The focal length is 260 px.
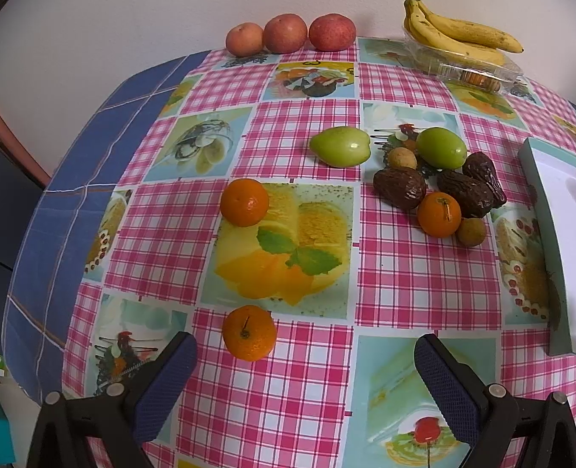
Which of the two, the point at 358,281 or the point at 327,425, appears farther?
the point at 358,281

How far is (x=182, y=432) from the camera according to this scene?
0.477ft

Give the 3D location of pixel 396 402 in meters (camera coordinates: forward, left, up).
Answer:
(0.136, -0.071, -0.111)

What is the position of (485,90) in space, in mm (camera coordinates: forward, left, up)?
(269, -295, 232)

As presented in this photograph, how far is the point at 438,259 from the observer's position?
0.18 meters

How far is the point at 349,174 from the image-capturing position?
22.8cm

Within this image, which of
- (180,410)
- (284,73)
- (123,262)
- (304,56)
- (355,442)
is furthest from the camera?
(304,56)

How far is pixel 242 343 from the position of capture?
0.15 metres

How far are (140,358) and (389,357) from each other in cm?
19.9

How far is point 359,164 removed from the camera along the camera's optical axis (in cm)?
23.2

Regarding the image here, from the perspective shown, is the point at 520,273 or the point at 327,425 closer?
the point at 327,425

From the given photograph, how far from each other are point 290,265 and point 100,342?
20.2 cm

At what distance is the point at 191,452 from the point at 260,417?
0.227 ft

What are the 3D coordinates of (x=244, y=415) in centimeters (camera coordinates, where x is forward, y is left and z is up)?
(14.8, 3.3, -12.6)

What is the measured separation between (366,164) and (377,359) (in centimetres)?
16.9

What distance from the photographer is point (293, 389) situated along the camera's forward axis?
15.3cm

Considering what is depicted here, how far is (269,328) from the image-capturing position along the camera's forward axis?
0.16 metres

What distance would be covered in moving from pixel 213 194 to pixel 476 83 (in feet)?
1.32

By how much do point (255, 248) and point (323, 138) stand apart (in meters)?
0.11

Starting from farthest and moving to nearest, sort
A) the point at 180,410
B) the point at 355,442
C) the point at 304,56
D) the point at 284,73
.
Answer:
the point at 304,56 → the point at 284,73 → the point at 180,410 → the point at 355,442

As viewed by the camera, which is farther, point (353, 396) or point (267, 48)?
point (267, 48)

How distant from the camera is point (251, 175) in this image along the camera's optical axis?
24.4cm

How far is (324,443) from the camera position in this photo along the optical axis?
0.13 m
